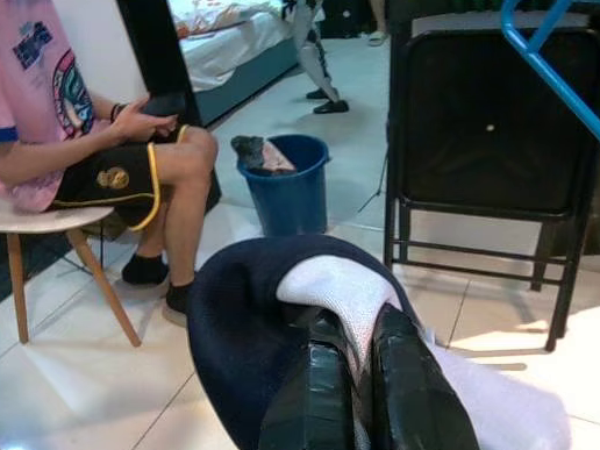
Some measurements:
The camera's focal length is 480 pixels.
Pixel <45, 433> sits 98.0 cm from the camera.
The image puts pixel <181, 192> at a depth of 105.1 cm.
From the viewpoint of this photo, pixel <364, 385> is 8.1 cm away.
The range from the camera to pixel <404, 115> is 93.9 cm.
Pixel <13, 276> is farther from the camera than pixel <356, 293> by 103.4 cm.
